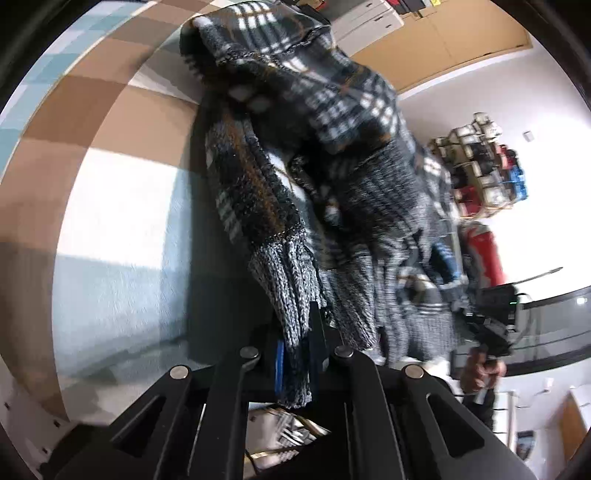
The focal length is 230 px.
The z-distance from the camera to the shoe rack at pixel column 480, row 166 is 90.5 cm.
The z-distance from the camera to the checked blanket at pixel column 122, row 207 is 8.5 cm.
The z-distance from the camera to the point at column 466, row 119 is 112.7 cm.
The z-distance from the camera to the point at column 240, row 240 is 10.9 cm.
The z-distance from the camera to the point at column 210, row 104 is 12.8 cm.
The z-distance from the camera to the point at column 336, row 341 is 8.5 cm.
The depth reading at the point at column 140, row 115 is 9.2 cm.
